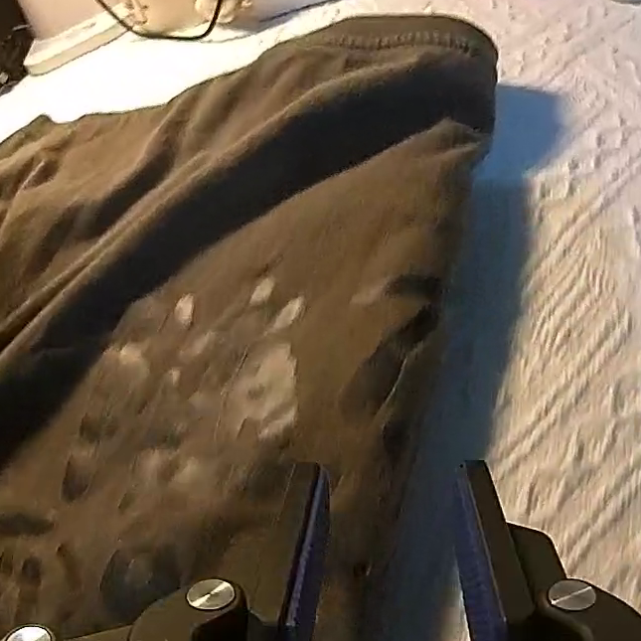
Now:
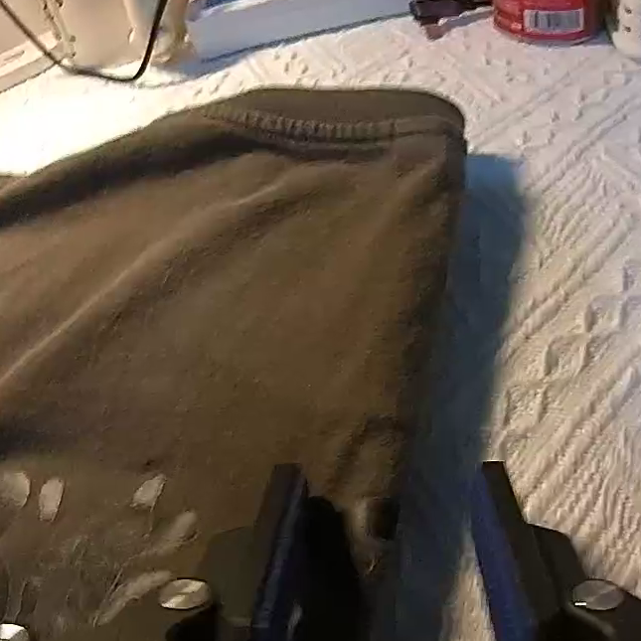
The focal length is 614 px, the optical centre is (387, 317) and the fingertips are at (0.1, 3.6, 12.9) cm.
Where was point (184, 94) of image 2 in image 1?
[248, 46]
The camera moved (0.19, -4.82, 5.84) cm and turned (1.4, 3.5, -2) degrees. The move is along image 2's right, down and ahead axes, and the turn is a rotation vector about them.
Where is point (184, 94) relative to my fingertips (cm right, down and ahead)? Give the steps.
Match in image 1: (248, 46)
Lens distortion: too large to triangulate
Estimated depth ≈ 27.1 cm
Right of the camera ≈ -9.8 cm
Down from the camera ≈ -10.7 cm
Offset = (right, down, depth) − fingertips = (-9.8, -10.7, 27.1) − (0.1, 3.6, 12.9) = (-9.9, -14.3, 14.2) cm
Between the fingers? no
